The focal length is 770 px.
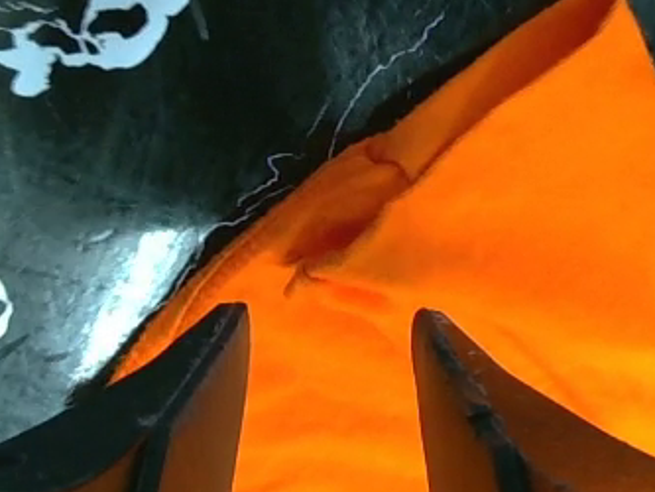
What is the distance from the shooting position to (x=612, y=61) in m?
0.163

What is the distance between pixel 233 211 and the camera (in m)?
0.171

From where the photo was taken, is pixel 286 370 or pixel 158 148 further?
pixel 286 370

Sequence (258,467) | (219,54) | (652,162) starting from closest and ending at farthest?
(219,54)
(652,162)
(258,467)

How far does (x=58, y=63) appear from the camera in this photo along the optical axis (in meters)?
0.148

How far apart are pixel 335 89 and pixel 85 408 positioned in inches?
3.69

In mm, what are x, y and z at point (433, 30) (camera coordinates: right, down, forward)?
(23, -46, 163)

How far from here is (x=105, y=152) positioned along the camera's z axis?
0.158 meters

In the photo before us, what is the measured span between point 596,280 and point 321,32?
0.295 ft

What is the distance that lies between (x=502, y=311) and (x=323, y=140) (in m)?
0.061

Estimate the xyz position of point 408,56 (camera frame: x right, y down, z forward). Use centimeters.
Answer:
(1.7, -4.1, 16.4)

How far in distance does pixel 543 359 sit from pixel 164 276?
9.6 cm

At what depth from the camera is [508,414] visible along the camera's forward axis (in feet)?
0.299

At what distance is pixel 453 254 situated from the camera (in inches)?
6.88

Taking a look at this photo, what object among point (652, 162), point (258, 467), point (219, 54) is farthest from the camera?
point (258, 467)

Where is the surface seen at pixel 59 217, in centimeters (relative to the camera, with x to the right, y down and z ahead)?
(-5.7, -0.6, 16.2)

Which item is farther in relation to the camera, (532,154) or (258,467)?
(258,467)

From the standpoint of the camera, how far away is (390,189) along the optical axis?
0.164 metres

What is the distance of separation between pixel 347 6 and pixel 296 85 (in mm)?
19

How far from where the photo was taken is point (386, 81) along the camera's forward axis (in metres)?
0.165

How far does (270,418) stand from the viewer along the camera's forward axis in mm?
197

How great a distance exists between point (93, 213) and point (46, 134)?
0.019 meters
